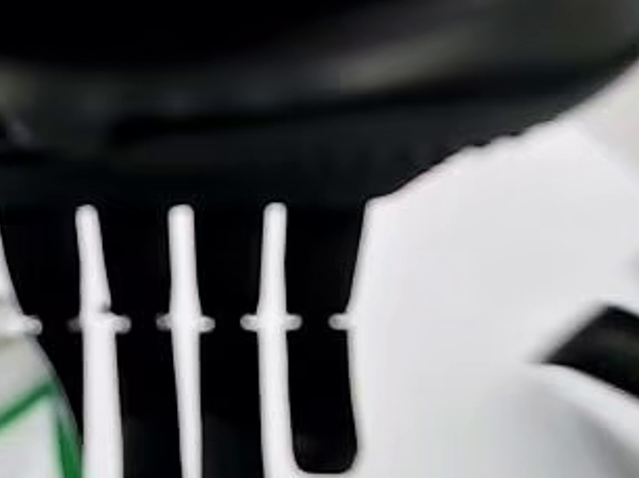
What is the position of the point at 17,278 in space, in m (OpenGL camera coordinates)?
(-0.053, -0.006, -0.104)

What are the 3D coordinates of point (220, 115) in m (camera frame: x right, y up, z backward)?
(-0.009, 0.011, -0.061)

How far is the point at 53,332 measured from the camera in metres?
0.105

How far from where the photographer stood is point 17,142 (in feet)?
0.201

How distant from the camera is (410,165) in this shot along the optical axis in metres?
0.076

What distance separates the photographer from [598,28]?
0.206 ft

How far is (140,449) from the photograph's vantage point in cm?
12.1

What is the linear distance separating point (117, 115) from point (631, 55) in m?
0.048

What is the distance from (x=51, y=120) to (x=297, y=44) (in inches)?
0.91

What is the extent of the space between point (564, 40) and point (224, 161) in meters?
0.032

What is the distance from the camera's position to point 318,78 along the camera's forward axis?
0.059 m

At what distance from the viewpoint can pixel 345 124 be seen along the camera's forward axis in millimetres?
65

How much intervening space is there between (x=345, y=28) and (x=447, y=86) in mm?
11

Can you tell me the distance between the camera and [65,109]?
0.057 meters

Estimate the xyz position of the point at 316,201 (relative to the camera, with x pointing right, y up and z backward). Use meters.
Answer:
(-0.001, 0.005, -0.087)

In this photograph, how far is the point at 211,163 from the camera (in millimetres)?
70
